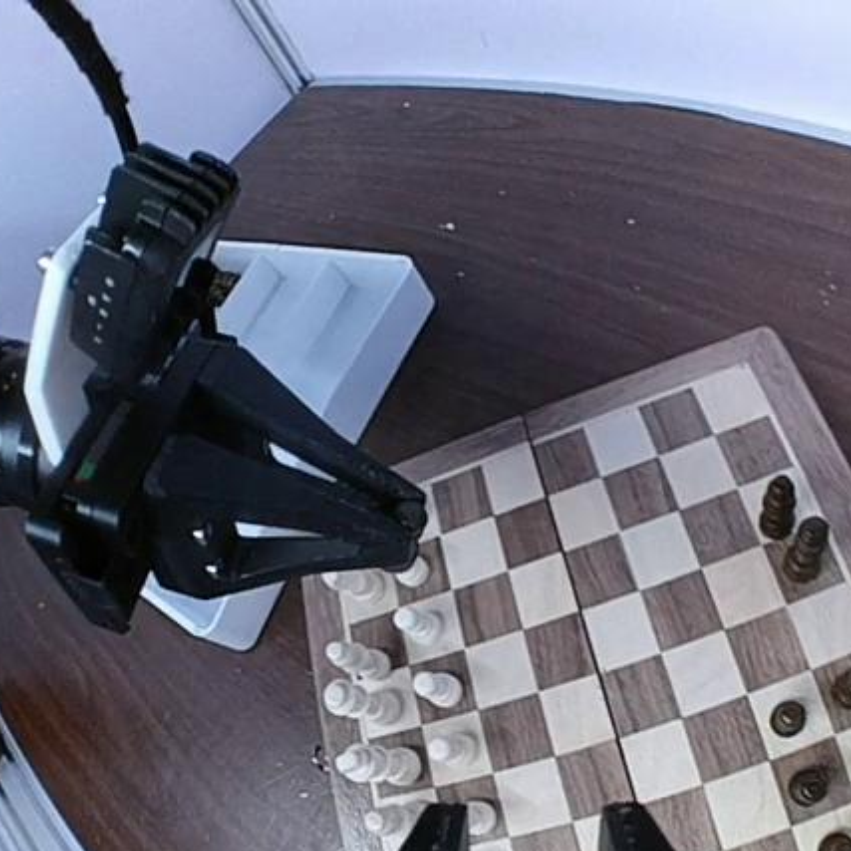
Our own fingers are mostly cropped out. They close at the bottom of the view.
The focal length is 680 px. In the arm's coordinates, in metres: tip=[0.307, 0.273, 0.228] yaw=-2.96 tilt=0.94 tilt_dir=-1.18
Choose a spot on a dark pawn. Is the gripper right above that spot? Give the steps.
Dark pawn: at (802, 563)
Going straight down, the gripper lands at: (672, 812)
Offset right in the picture ≈ 0.068 m
Offset up in the picture ≈ 0.097 m
Picture right, in the arm's axes = (cos(yaw), sin(yaw)) = (cos(-2.96), sin(-2.96)) = (-0.984, -0.181)
Picture up, in the arm's axes = (-sin(yaw), cos(yaw)) = (0.181, -0.984)
Move = offset right * picture right + offset up * picture up = 0.068 * (-0.984, -0.181) + 0.097 * (0.181, -0.984) = (-0.049, -0.108) m
New position = tip + move = (0.307, 0.273) + (-0.049, -0.108) = (0.258, 0.165) m
Length of the move = sqrt((-0.049)^2 + (-0.108)^2) = 0.119 m
Lined up (within 0.02 m)? 0.119 >= 0.02, so no
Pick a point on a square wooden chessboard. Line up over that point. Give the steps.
Square wooden chessboard: at (628, 632)
Going straight down, the gripper lands at: (672, 812)
Offset right in the picture ≈ -0.011 m
Offset up in the picture ≈ 0.081 m
Picture right, in the arm's axes = (cos(yaw), sin(yaw)) = (cos(-2.96), sin(-2.96)) = (-0.984, -0.181)
Picture up, in the arm's axes = (-sin(yaw), cos(yaw)) = (0.181, -0.984)
Move = offset right * picture right + offset up * picture up = -0.011 * (-0.984, -0.181) + 0.081 * (0.181, -0.984) = (0.025, -0.078) m
New position = tip + move = (0.307, 0.273) + (0.025, -0.078) = (0.332, 0.195) m
Length of the move = sqrt(0.025^2 + (-0.078)^2) = 0.082 m
Lined up before moving (within 0.02 m)? 0.082 >= 0.02, so no
